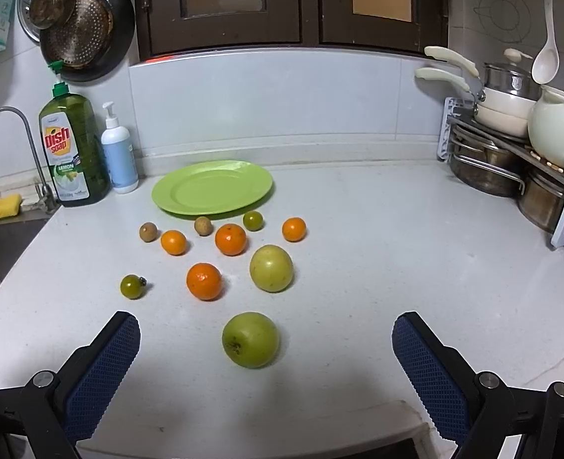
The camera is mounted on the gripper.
How far does the point at (30, 89) sit from the point at (238, 298) in meters? Tell me briefly.
0.667 m

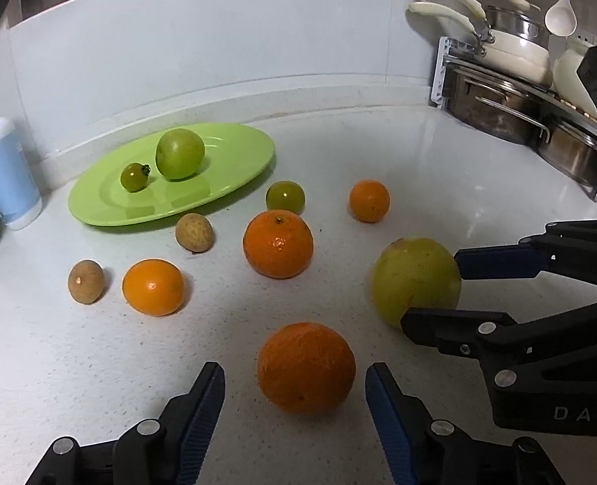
How far does the point at (335, 27) sit from the point at (518, 212) in meters? Tell me briefly.
0.388 m

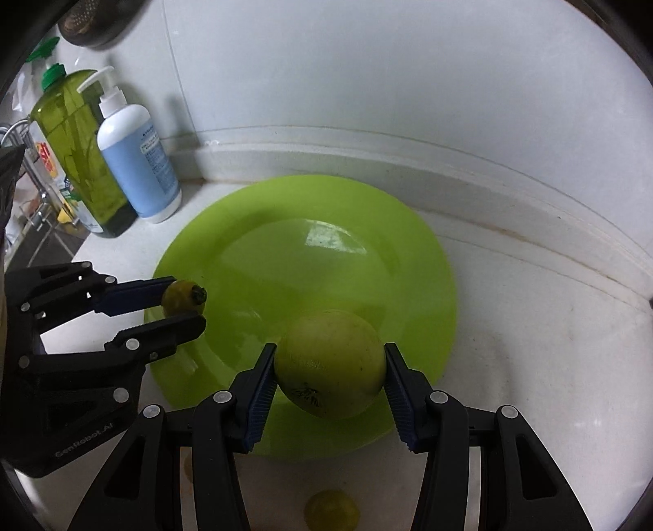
How far does the point at (458, 417) sit from the point at (310, 206) in meters? Tell me briefly.
0.187 m

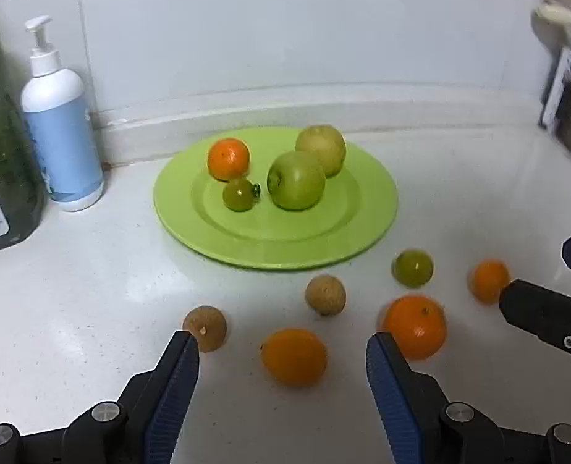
How far does the point at (127, 333) sit from the point at (53, 63) in meters? Tell me briefly.
0.229 m

